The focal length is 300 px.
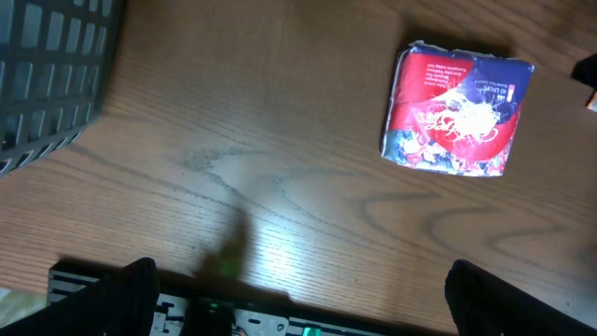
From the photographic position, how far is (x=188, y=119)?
0.344m

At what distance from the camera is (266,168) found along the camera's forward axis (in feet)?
1.199

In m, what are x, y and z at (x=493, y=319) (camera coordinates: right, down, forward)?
(0.048, 0.037, 0.074)

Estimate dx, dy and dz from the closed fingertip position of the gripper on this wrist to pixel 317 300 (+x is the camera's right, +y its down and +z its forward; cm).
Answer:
(2.5, 14.7, 32.1)

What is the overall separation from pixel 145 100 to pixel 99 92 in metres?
0.043

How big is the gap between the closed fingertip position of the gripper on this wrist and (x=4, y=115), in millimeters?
217

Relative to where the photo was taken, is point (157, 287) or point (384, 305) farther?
point (384, 305)

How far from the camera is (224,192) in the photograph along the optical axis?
369 mm

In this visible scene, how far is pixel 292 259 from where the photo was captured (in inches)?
15.67

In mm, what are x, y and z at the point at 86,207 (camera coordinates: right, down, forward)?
(-257, 47, 360)

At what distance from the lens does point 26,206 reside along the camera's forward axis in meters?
0.354

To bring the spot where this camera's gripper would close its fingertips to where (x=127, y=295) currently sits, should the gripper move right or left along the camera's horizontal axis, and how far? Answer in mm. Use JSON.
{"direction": "left", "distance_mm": 45}

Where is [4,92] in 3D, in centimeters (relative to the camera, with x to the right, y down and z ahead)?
(-18.0, -4.6, 18.2)

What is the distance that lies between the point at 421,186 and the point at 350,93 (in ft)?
0.492

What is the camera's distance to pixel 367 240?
400 millimetres

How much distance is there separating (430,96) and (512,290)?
0.867 ft

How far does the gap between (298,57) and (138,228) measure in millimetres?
281

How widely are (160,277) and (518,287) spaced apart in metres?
0.502

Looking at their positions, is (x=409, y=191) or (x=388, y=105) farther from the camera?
(x=409, y=191)

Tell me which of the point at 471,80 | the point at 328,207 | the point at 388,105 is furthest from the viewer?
the point at 328,207

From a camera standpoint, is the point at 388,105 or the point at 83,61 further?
the point at 388,105

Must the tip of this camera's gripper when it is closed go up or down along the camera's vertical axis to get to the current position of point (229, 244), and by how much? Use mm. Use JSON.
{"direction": "down", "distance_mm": 62}

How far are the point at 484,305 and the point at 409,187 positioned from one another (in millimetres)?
322

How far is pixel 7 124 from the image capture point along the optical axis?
0.635 ft

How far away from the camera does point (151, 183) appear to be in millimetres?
359

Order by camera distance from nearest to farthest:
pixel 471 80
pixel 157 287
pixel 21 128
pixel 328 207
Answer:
1. pixel 157 287
2. pixel 21 128
3. pixel 471 80
4. pixel 328 207

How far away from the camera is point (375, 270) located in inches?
16.21
